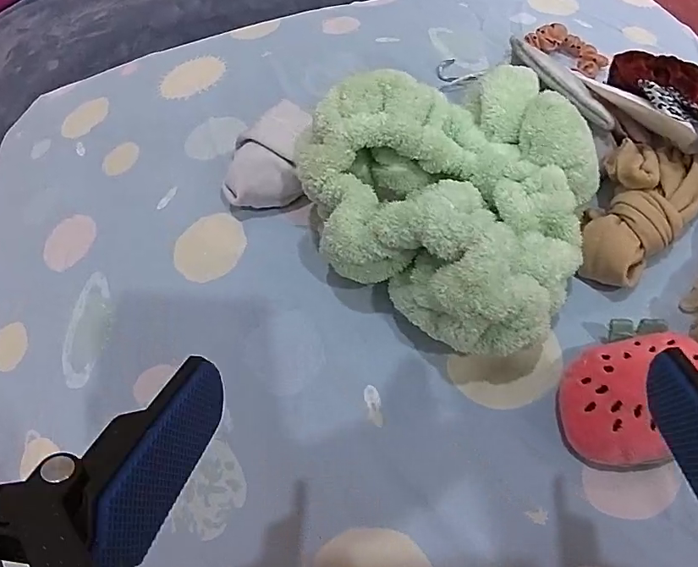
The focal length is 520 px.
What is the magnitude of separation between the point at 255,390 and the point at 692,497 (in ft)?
0.683

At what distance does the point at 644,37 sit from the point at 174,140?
0.401 m

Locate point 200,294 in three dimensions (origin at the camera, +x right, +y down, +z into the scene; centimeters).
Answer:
(-8.3, 0.8, 28.3)

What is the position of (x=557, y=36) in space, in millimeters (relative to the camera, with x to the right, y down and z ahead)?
(159, -189, 346)

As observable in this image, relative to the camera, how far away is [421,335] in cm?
25.0

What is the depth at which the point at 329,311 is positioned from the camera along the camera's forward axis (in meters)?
0.265

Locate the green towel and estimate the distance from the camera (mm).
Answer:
[453,195], 207 mm

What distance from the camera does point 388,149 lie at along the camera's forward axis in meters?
0.245

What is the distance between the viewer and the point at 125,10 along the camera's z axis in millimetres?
517

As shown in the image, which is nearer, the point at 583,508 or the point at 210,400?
the point at 210,400

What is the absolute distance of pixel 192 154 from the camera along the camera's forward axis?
0.351 metres

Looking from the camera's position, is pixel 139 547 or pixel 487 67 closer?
pixel 139 547

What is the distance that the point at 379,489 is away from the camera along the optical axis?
0.214 metres

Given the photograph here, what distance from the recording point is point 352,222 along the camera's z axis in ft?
0.733

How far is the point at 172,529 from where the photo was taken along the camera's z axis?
0.704ft

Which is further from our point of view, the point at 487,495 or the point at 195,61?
the point at 195,61

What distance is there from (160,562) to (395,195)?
0.705ft

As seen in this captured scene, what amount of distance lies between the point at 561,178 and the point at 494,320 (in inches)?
3.24
